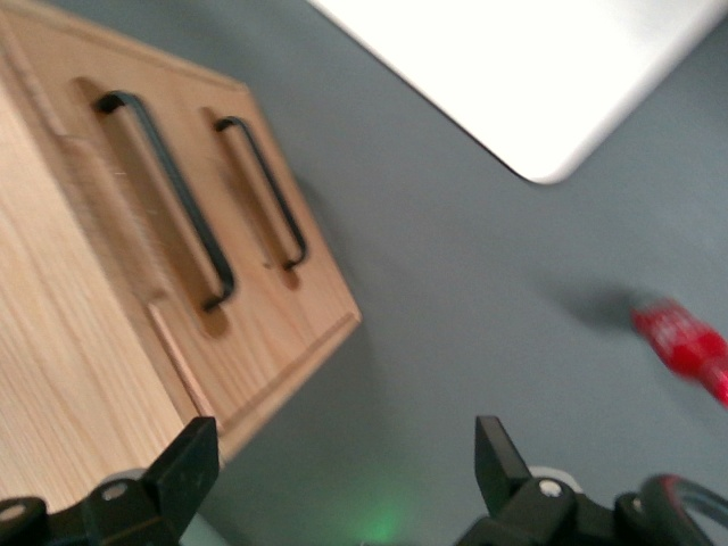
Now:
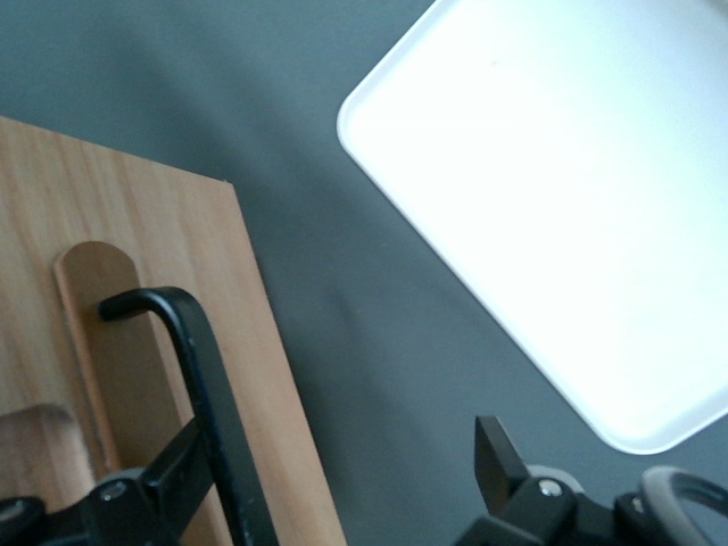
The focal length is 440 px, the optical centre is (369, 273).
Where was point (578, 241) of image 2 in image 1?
[495, 41]
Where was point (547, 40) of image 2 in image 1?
out of view
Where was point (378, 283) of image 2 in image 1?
[356, 104]
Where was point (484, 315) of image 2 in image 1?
[435, 112]
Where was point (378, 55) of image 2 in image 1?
out of view
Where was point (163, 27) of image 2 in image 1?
out of view
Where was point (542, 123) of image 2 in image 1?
out of view
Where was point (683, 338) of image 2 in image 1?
[573, 98]
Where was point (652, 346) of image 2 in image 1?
[553, 108]
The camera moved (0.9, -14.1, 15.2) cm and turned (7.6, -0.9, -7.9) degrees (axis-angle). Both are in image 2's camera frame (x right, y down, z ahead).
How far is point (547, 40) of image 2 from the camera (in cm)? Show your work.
In image 1: out of view, so can't triangulate
Depth ≈ 34.3 cm
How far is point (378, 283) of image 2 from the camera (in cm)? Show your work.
In image 1: (356, 104)
Lens distortion: small
Without the rotation = (356, 104) rotated by (-7.6, 0.9, 7.9) degrees = (382, 168)
Shift in y = 168 - 283 = -115 px
Pixels from centre = 168 - 273 = -105 px
Depth = (focal length * move down - pixels from centre * move ahead) / shift = (440 * (-14.1) - (-105) * 15.2) / (-115) = (-6204 - (-1596)) / (-115) = -4608 / (-115) = 40.1 cm
